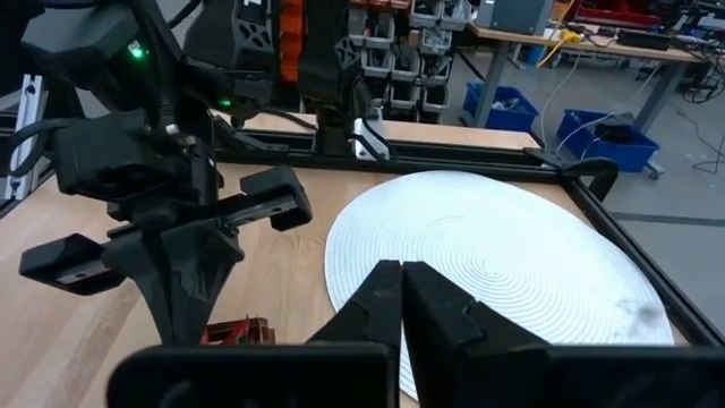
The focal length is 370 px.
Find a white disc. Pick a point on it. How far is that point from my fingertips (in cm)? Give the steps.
Where the fingertips would meet: at (400, 267), depth ≈ 10.9 cm
White disc: at (506, 244), depth ≈ 44.4 cm
Ahead = object depth − fingertip depth = 44.4 − 10.9 = 33.5 cm
Right of the fingertips ≈ 16.3 cm
Down from the fingertips ≈ 2.9 cm
Straight-line distance = √(ahead² + right² + down²) = √(33.5² + 16.3² + 2.9²) = 37.4 cm
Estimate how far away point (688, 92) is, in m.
3.644
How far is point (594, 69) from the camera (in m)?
4.133
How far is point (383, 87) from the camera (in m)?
2.082
